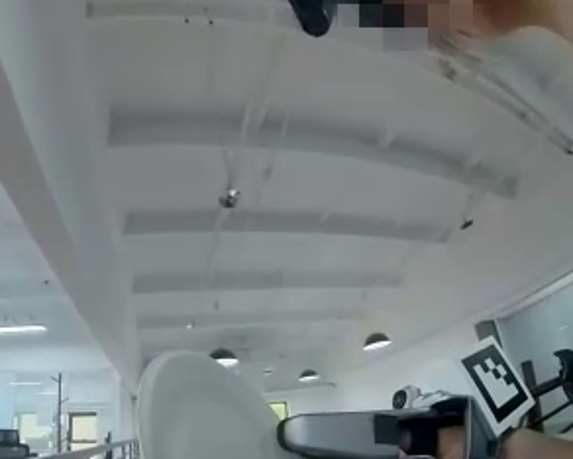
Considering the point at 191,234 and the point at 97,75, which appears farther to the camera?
the point at 191,234

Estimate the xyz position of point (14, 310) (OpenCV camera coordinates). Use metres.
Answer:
(-5.248, 1.328, 4.081)

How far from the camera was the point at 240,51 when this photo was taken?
2524mm

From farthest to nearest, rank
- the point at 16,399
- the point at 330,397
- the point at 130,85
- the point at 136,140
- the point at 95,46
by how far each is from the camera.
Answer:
the point at 330,397
the point at 16,399
the point at 136,140
the point at 130,85
the point at 95,46

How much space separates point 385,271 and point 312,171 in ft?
12.378

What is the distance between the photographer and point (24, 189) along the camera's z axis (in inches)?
41.89

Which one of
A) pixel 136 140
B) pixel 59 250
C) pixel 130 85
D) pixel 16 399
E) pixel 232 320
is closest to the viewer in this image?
pixel 59 250

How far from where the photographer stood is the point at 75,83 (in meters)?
1.562

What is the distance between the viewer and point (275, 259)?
5.580 m

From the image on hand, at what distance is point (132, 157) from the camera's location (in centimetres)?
305.2

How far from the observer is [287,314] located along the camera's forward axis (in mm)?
6987

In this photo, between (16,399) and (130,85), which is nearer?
(130,85)

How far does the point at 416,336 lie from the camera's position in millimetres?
6812

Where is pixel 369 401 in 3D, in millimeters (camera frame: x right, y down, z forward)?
(2314, 3996, 6888)

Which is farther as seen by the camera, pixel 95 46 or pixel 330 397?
pixel 330 397

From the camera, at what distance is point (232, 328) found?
270.69 inches

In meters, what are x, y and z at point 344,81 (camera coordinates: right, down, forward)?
(0.611, -1.434, 3.087)

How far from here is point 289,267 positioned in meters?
5.922

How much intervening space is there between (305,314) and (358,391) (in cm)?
257.4

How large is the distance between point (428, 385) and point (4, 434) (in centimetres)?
786.6

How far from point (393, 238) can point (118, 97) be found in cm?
471.7

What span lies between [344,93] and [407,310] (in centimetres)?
546.3

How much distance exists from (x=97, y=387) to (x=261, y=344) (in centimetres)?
434.1
